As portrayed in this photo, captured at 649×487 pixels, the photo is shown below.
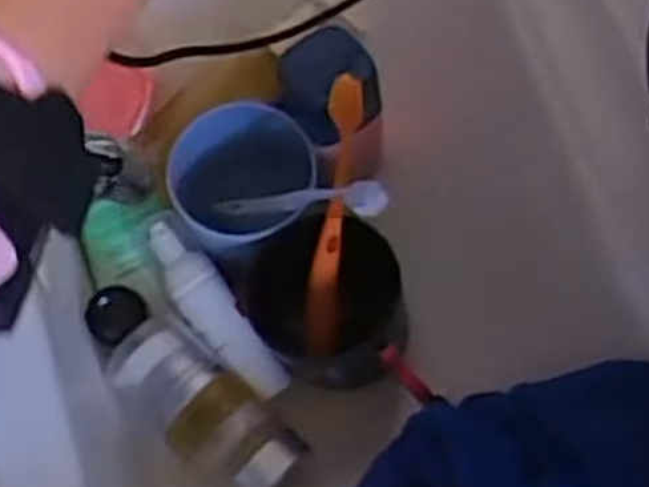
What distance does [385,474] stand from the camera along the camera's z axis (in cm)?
54.1

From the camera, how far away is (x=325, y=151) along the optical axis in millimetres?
616

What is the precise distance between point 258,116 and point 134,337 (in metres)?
0.151

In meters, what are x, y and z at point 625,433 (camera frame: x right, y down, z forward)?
(0.134, 0.085, 0.474)

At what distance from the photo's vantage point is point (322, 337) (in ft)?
1.949

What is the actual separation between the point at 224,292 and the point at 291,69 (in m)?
0.137

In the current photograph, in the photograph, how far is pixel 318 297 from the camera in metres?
0.591

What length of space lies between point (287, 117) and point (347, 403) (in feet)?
0.574

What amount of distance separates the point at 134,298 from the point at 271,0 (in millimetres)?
219

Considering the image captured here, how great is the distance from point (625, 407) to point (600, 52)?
0.725 ft

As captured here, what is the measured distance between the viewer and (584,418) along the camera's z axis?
1.586ft

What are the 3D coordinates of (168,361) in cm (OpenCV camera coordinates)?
(-9.0, 6.7, 59.2)

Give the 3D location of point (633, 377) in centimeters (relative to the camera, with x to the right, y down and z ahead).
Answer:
(14.7, 6.4, 50.5)

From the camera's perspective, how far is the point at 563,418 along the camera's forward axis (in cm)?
49.0

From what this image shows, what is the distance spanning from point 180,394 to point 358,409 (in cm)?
11.1

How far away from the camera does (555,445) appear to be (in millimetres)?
479

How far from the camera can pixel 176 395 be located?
0.581m

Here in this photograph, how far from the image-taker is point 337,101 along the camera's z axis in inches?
21.60
